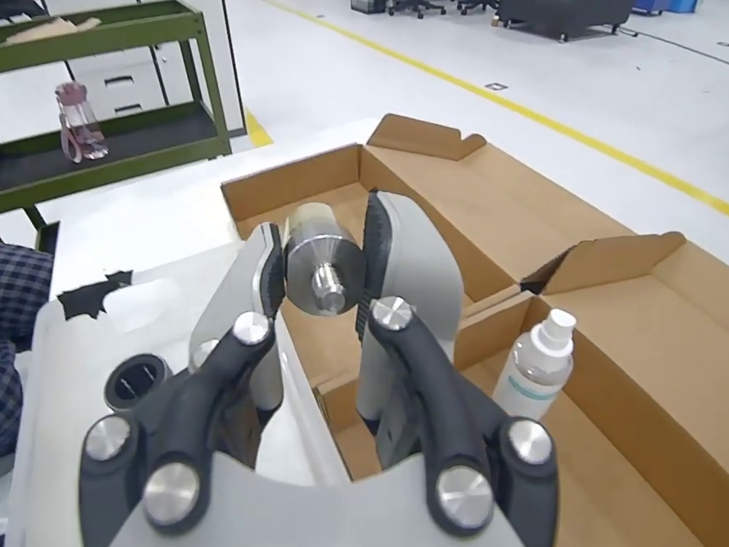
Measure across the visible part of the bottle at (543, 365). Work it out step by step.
True span ≈ 4.0 cm
Edges: (512, 350), (568, 378)
Span in pixels = √((568 − 512)² + (378 − 350)²) = 63 px
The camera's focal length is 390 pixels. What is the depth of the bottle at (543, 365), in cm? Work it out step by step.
Depth = focal length × true span / span in pixels = 390 × 4.0 / 63 = 24.8 cm
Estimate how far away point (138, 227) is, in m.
0.579
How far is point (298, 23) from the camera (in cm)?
398.7
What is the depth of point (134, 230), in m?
0.574
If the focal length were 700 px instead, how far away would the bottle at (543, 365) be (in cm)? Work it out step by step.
Depth = focal length × true span / span in pixels = 700 × 4.0 / 63 = 44.4 cm
